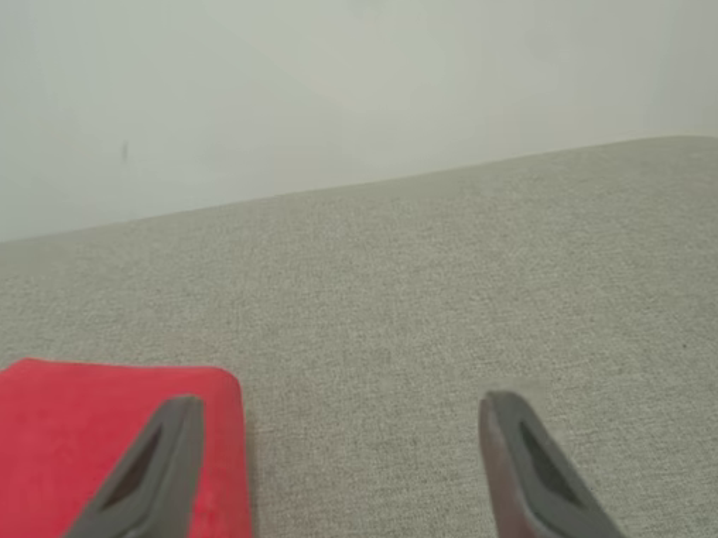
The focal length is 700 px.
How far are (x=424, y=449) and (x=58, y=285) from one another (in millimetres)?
243

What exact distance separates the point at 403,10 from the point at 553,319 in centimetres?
36.4

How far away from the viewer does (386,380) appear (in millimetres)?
276

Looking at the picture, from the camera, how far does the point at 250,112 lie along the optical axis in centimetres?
60.8

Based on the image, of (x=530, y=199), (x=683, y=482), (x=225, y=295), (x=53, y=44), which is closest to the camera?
(x=683, y=482)

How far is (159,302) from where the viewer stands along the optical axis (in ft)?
1.147

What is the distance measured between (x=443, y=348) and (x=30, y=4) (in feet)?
1.483

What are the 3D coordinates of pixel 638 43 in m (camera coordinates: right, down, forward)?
(0.232, -0.185, 0.608)

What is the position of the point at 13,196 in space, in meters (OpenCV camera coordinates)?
(-0.299, -0.061, 0.619)

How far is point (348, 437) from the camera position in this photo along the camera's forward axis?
9.89 inches

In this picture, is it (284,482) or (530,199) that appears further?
(530,199)

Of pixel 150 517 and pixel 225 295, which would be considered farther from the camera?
pixel 225 295

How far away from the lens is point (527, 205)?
406 millimetres

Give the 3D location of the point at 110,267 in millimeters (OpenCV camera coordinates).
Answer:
(-140, 0, 397)

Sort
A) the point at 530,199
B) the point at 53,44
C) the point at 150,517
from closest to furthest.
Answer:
1. the point at 150,517
2. the point at 530,199
3. the point at 53,44

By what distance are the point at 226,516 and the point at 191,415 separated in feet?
0.356

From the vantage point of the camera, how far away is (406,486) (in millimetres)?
229

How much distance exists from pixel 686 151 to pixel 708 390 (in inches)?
10.42

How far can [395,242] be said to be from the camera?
0.381 meters

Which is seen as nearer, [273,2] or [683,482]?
[683,482]

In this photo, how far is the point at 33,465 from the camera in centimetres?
20.6

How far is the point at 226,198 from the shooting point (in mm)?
637

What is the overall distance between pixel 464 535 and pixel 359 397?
76mm
